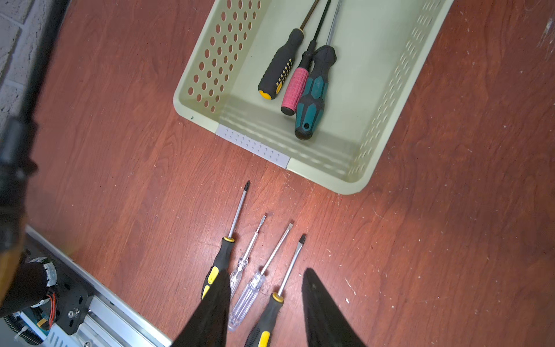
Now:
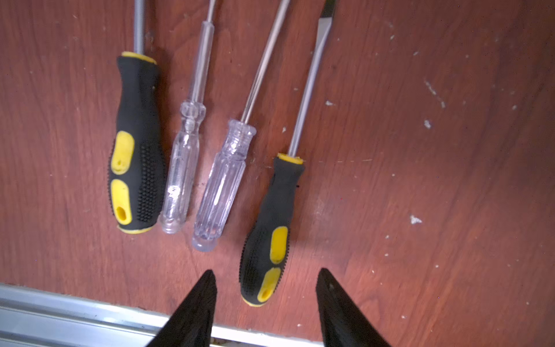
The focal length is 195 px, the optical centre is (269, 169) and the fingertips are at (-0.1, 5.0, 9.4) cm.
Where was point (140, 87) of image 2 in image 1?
[226, 251]
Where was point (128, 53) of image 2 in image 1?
[226, 238]
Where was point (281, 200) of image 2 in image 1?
[269, 317]
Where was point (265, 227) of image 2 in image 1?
[260, 328]
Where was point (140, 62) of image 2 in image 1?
[229, 242]
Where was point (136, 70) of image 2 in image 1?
[227, 245]
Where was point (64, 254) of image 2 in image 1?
[167, 306]
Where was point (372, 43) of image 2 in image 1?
[321, 255]
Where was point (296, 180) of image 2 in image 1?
[279, 309]
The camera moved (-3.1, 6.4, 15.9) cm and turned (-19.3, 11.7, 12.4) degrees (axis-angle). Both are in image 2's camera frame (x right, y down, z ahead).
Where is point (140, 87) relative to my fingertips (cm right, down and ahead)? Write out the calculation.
Match in image 1: (226, 251)
Lens distortion: small, but non-square pixels can throw off triangulation
Depth by eye ≈ 9.3 cm
Right of the camera ≈ -6.1 cm
Down from the camera ≈ -3.7 cm
Offset = (right, down, depth) - fingertips = (-6.1, -3.7, 9.3) - (-0.1, 5.0, 9.4) = (-6.0, -8.7, -0.1) cm
Between the fingers? no
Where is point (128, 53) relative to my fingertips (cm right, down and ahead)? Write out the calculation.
Match in image 1: (226, 238)
Lens distortion: small, but non-square pixels can throw off triangulation
Depth by eye ≈ 8.8 cm
Right of the camera ≈ -6.4 cm
Down from the camera ≈ -4.9 cm
Offset = (right, down, depth) - fingertips = (-6.4, -4.9, 8.8) - (-0.1, 5.0, 9.4) = (-6.3, -9.9, -0.6) cm
Between the fingers? no
